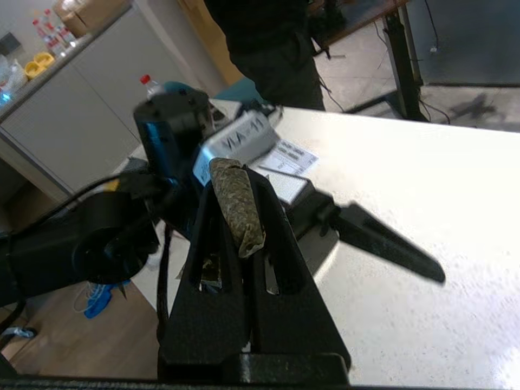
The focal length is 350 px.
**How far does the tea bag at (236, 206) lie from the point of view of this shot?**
0.105 m

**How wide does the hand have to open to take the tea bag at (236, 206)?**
0.010 m

